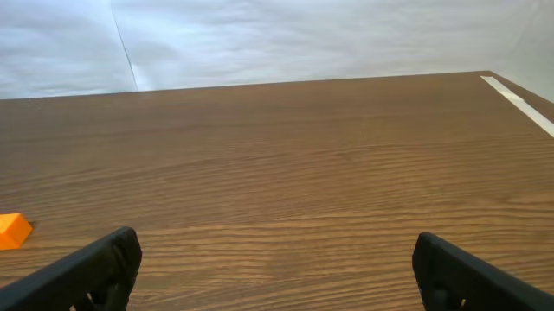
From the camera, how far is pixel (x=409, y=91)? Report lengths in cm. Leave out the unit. 58.0
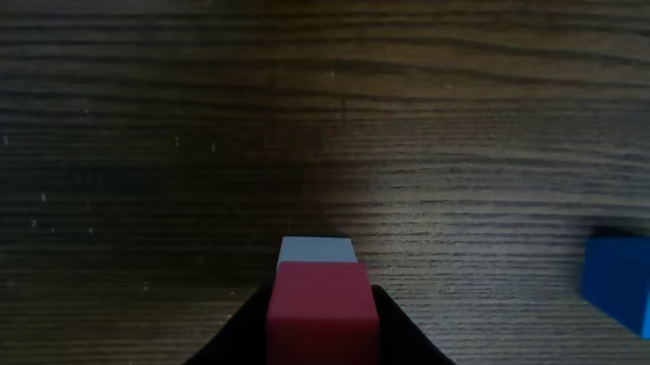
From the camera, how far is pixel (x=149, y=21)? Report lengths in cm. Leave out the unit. 11.0
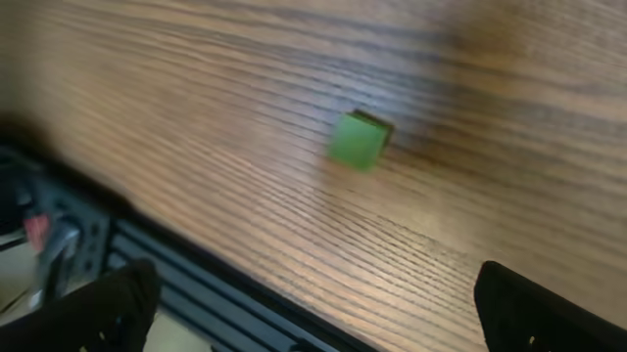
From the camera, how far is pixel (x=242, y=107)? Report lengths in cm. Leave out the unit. 21.8
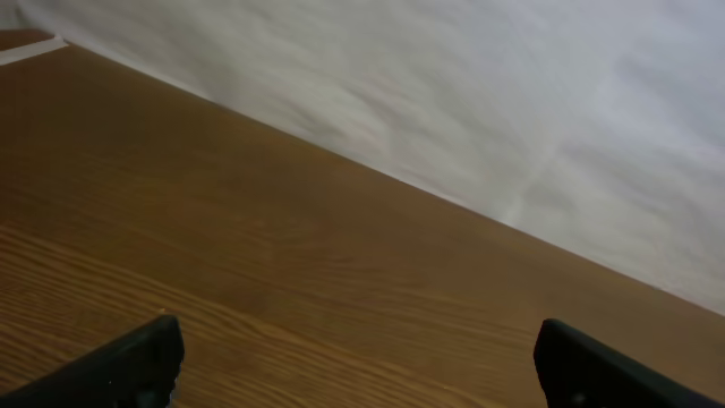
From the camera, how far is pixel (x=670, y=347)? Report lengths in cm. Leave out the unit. 52.4
